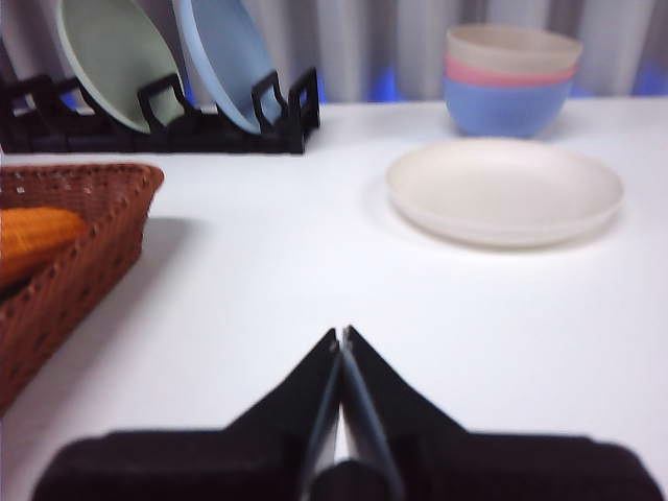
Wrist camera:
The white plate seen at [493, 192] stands 30 mm high.
